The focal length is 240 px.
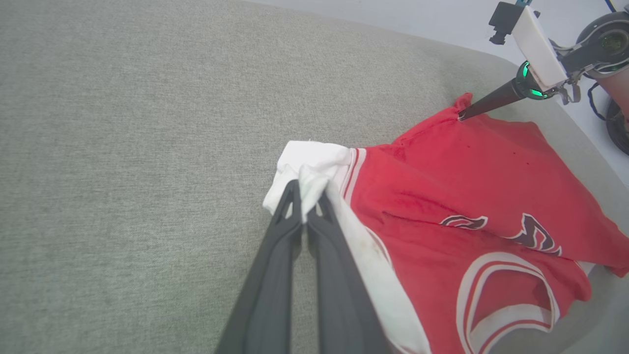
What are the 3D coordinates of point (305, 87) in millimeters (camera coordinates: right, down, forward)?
(-9, -87, 258)

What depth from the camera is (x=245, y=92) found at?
232 millimetres

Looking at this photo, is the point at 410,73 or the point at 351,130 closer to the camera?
the point at 351,130

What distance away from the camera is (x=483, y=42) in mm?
723

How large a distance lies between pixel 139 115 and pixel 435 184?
259 mm

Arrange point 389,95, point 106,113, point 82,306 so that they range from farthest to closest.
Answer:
point 389,95 → point 106,113 → point 82,306

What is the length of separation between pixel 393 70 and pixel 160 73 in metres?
0.279

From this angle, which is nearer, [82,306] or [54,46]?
[82,306]

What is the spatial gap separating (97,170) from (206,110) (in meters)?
0.090

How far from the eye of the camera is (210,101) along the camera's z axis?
216 millimetres

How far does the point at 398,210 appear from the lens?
7.98 inches

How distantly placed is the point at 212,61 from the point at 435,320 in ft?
0.991

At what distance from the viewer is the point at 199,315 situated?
0.468 feet

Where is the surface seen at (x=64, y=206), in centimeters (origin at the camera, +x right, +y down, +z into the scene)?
(-15.9, 2.4, 14.5)

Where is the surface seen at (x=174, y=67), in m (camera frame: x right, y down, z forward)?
(-0.132, -0.096, 0.225)

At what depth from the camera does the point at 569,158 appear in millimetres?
364

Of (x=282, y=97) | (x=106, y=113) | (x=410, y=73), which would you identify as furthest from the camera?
(x=410, y=73)

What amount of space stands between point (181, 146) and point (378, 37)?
337mm

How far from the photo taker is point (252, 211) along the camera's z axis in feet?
0.585

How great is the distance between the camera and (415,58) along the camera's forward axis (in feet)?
1.221

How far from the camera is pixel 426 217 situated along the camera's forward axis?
21.0cm

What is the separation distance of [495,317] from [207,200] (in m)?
0.255

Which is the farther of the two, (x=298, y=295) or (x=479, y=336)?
(x=479, y=336)
